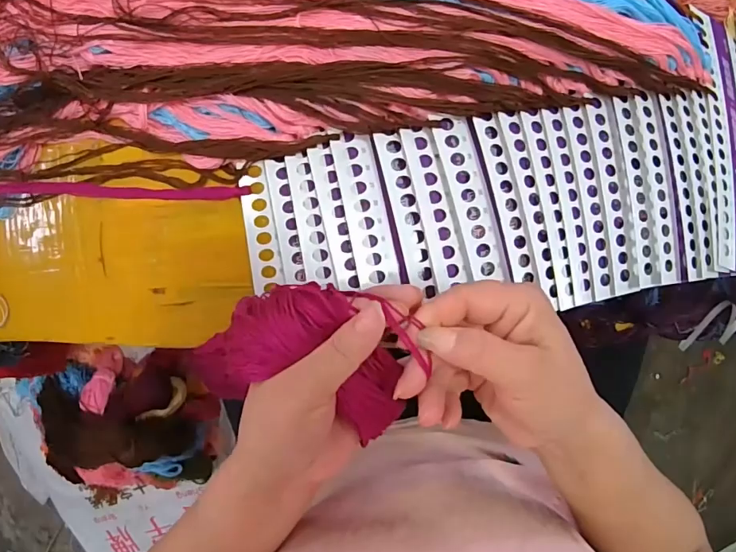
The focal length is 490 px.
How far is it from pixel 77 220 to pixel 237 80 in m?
0.190

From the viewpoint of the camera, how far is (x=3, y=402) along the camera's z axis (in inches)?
37.19

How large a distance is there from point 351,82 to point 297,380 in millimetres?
214

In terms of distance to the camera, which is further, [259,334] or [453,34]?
[453,34]

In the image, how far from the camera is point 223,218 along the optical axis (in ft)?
1.242

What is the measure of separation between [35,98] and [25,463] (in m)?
1.067

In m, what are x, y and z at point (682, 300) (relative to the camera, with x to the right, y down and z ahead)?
(0.286, 0.024, 0.375)

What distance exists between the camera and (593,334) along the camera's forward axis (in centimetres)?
40.1

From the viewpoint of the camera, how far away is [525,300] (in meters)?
0.222

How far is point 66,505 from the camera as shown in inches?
38.36

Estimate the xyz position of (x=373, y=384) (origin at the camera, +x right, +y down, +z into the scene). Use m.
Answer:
(0.003, 0.054, 0.241)

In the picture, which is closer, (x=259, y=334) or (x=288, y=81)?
(x=259, y=334)

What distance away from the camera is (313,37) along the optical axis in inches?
12.68

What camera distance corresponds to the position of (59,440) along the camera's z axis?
802 millimetres

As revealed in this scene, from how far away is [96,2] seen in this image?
0.968 ft

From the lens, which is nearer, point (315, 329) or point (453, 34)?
point (315, 329)

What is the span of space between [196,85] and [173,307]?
185 millimetres

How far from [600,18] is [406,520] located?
0.375m

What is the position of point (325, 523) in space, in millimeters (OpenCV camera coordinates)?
(-22, 159, 285)

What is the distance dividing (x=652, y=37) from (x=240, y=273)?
1.282ft

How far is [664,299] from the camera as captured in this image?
0.372 metres
